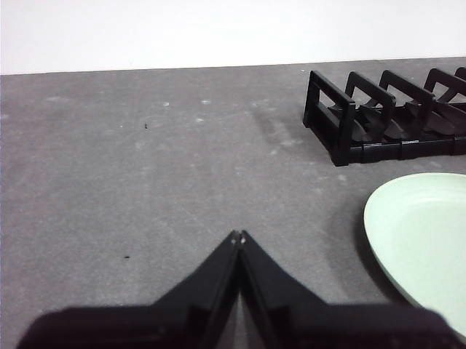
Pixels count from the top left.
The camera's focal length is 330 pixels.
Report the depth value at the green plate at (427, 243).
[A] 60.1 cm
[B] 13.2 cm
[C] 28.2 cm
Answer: C
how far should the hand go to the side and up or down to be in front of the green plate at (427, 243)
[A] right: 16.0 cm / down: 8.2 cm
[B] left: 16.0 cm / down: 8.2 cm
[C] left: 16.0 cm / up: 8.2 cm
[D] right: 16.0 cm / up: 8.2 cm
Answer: A
